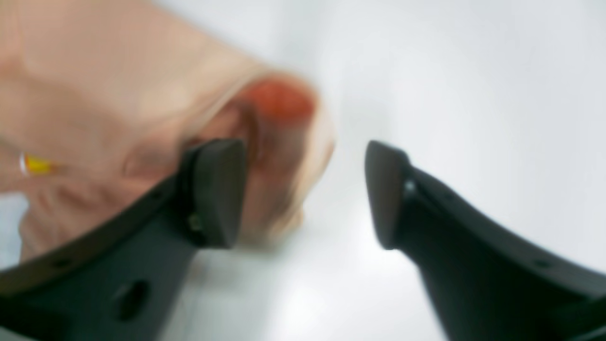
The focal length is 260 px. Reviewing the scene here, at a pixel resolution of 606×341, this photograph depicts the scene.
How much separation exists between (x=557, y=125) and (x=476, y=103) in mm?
73

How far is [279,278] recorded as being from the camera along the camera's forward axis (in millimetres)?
204

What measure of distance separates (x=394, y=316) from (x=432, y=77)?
19.9 centimetres

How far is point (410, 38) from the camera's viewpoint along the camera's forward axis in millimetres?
219

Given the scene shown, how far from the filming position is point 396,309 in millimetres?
209

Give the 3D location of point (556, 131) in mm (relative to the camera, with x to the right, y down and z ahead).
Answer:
(214, -33, 217)

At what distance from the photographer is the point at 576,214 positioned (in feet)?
0.70

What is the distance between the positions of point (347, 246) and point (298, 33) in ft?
0.60

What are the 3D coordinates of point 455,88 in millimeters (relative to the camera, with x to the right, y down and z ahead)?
(127, -69, 217)

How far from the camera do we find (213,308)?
0.20 metres

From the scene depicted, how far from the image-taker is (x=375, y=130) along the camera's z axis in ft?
0.71

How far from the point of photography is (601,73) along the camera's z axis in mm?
222

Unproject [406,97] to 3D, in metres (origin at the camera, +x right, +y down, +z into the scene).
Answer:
(0.086, -0.061, 0.217)

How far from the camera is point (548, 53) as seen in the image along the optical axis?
22.2 centimetres

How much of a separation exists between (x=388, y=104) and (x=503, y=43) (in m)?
0.12

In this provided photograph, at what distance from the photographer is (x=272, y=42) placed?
21.9 cm

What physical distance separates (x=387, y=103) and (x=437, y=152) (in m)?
0.06
